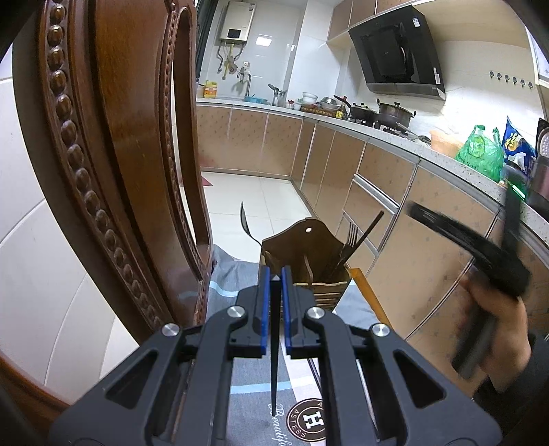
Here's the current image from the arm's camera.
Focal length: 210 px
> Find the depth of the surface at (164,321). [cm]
15.4cm
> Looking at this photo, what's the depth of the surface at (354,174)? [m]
1.105m
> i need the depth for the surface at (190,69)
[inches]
9.4in
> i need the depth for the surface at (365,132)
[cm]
99.0cm
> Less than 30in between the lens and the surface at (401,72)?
no
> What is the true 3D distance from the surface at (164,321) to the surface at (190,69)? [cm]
32.6cm
